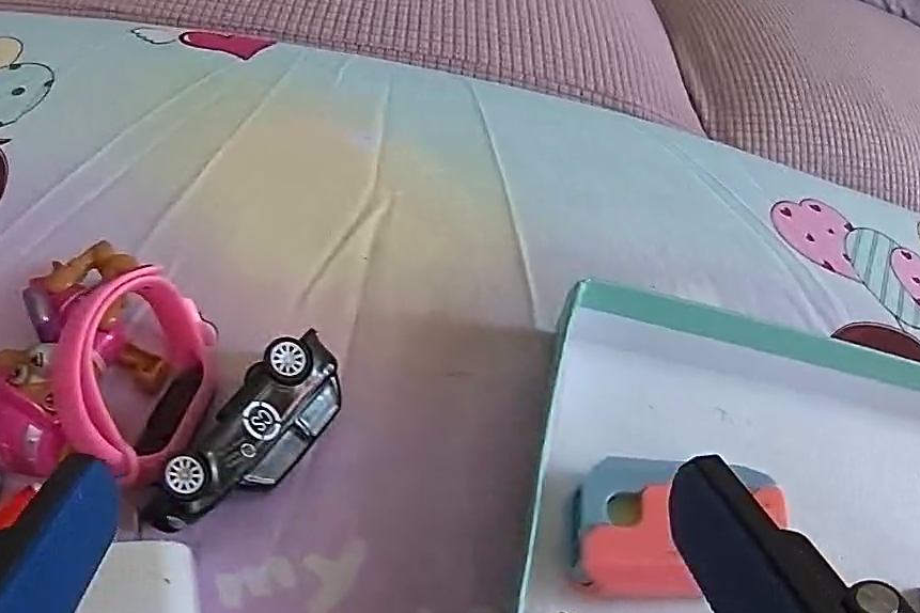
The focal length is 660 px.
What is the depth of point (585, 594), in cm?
16.8
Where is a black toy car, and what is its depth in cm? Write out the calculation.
Position in the image: (252, 442)
Opposite edges: (215, 413), (286, 474)
Size in the image = √((286 - 215)² + (474 - 413)²) = 94 px
True size ≈ 2.5 cm
Distance = focal length · true size / size in the image = 660 · 2.5 / 94 = 17.6 cm
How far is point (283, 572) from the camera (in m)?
0.170
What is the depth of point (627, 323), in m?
0.214
